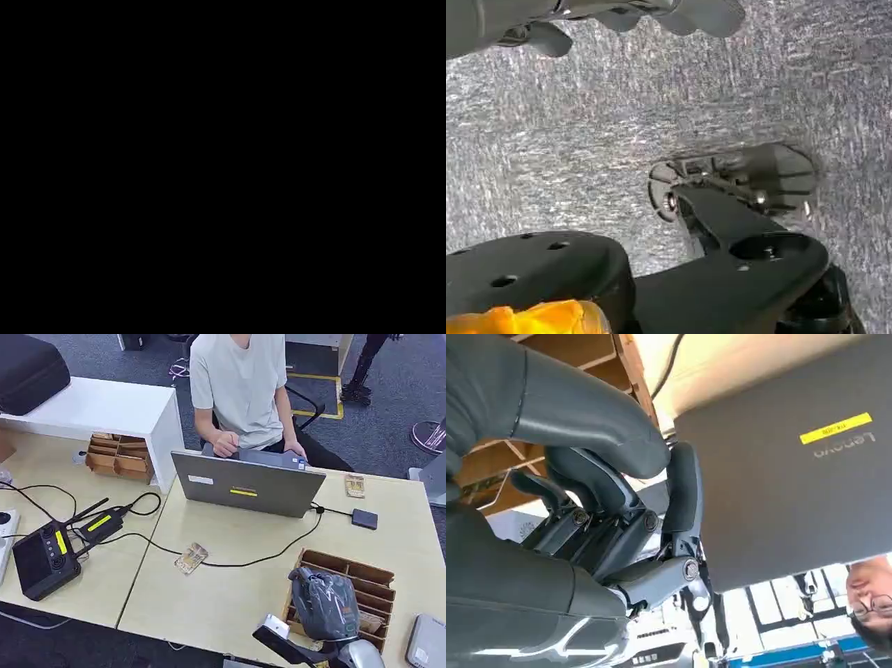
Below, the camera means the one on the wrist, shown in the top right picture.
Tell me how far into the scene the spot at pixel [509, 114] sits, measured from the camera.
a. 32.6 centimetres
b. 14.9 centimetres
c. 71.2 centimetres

c. 71.2 centimetres

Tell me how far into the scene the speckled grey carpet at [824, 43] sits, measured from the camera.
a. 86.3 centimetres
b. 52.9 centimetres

b. 52.9 centimetres

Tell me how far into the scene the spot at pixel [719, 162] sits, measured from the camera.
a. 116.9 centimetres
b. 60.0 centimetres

b. 60.0 centimetres

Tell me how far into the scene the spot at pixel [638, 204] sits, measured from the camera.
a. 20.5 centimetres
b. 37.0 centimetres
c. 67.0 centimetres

c. 67.0 centimetres

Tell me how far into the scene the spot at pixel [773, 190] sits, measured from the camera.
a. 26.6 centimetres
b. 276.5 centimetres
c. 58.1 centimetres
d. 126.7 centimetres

c. 58.1 centimetres

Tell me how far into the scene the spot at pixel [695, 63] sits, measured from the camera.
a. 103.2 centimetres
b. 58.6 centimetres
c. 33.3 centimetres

b. 58.6 centimetres

